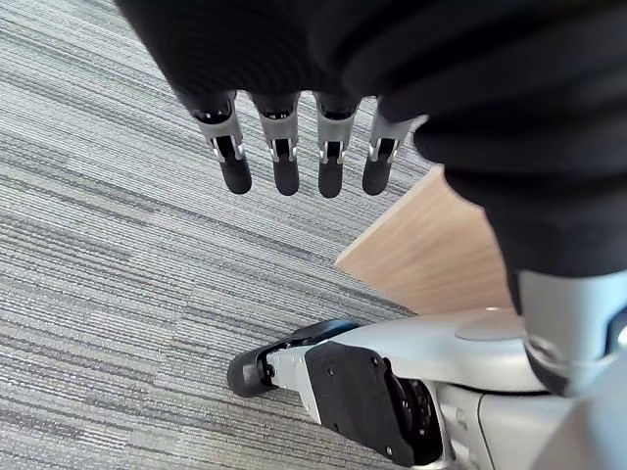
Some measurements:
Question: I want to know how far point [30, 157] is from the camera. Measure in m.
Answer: 0.442

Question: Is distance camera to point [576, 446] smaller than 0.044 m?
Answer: no

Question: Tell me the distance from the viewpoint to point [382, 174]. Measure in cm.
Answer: 15.3

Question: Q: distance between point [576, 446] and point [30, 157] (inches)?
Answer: 25.4

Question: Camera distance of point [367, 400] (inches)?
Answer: 5.3

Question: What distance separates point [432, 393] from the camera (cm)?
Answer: 11.3

